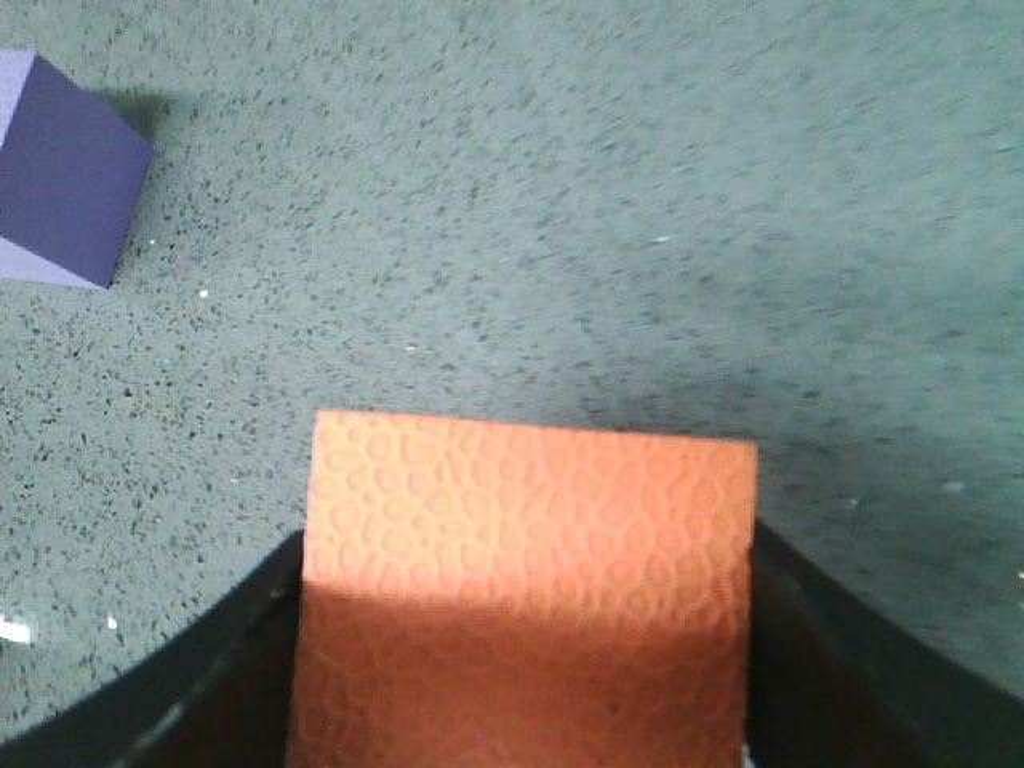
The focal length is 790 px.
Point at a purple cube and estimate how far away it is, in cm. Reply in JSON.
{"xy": [72, 160], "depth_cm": 26.3}
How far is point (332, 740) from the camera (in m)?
0.097
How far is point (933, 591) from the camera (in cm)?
21.0
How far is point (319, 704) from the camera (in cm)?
9.7
